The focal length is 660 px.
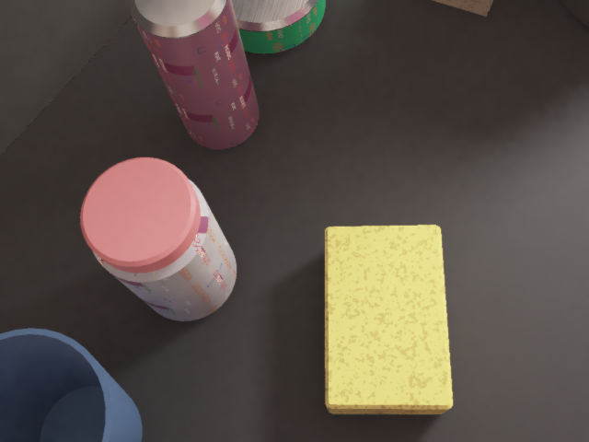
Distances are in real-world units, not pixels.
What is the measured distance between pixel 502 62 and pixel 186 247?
27.6 cm

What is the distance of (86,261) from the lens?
44.2cm

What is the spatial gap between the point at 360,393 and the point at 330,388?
0.02m

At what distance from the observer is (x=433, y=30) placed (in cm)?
48.5

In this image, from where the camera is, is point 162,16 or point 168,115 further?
point 168,115

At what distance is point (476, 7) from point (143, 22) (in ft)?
0.84

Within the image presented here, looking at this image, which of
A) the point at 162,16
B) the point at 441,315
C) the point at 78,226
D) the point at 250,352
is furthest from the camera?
the point at 78,226

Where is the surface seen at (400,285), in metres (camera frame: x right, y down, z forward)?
(0.060, 0.037, 0.377)

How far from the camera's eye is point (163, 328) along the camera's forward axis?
16.58 inches

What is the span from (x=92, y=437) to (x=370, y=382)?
0.17 metres

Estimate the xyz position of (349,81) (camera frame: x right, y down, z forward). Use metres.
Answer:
(0.039, -0.100, 0.475)

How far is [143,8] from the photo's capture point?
0.34 meters

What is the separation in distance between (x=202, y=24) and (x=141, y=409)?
0.23 meters

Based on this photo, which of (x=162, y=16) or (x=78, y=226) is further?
(x=78, y=226)

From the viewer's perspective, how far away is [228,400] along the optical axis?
15.82 inches

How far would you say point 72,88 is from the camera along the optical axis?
19.38 inches

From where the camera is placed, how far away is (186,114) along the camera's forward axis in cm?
42.3

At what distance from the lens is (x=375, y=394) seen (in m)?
0.36

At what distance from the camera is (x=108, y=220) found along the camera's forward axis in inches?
12.76

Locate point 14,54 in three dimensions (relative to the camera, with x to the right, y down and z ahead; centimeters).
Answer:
(-30.8, -18.3, 73.1)

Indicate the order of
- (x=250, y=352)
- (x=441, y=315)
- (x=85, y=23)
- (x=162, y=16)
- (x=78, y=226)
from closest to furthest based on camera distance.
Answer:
(x=162, y=16) → (x=441, y=315) → (x=250, y=352) → (x=78, y=226) → (x=85, y=23)

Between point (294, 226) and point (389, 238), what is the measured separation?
7.6cm
